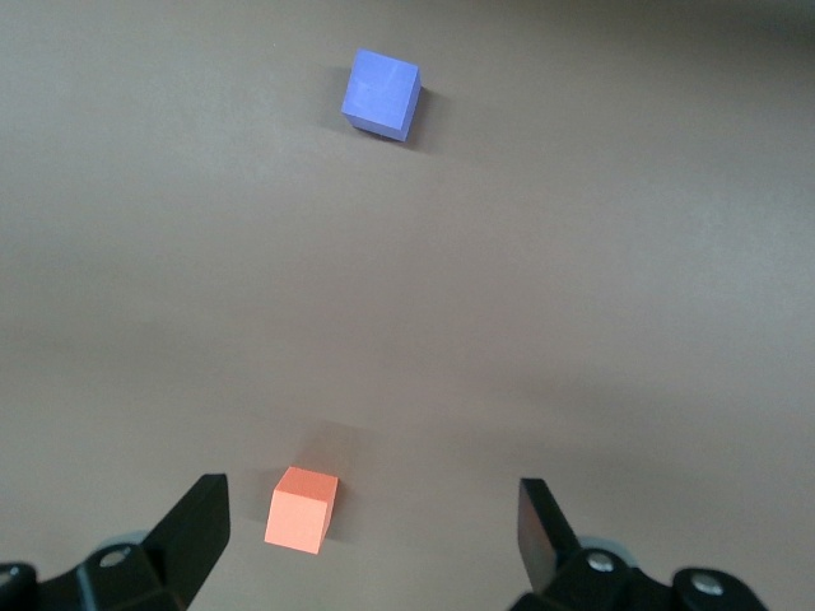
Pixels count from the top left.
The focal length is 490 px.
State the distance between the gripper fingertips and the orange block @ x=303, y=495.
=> Approximately 41.1 cm
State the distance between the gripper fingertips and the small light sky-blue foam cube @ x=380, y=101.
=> Approximately 39.0 cm
